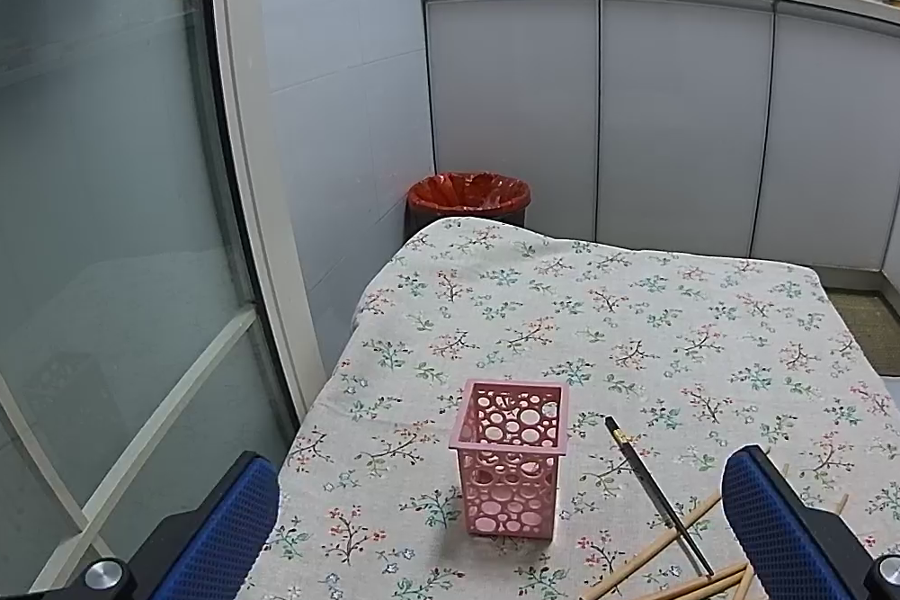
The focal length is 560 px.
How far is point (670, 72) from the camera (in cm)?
111.1
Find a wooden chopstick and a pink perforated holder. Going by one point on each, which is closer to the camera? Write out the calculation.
Wooden chopstick: at (624, 571), depth ≈ 35.8 cm
Pink perforated holder: at (499, 421), depth ≈ 42.5 cm
Compare the depths: 35.8 < 42.5
Answer: wooden chopstick
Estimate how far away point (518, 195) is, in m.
1.159
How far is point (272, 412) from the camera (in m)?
0.498
